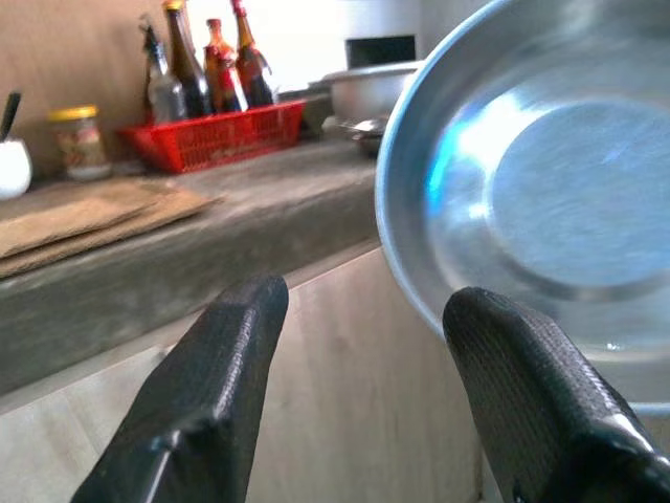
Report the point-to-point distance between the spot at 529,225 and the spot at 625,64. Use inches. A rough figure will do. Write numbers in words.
Three inches
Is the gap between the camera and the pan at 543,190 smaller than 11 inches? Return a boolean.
True
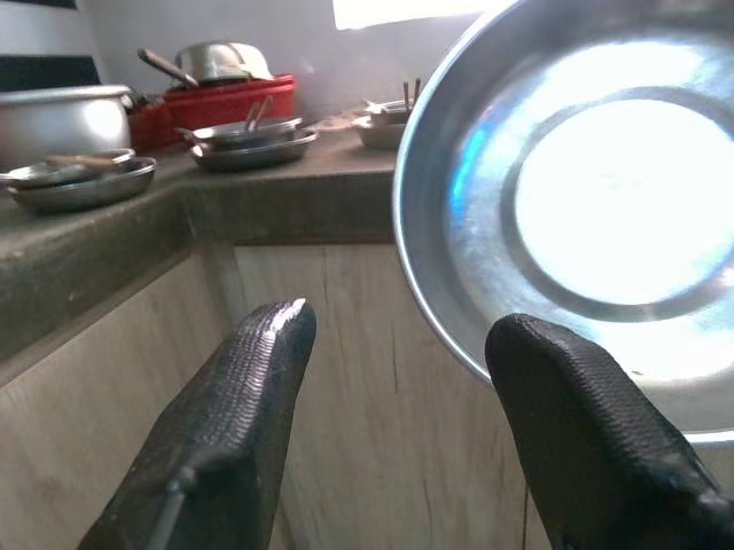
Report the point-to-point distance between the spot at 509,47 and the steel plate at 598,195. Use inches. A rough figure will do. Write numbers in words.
Three inches
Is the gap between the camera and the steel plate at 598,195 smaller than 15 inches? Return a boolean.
True
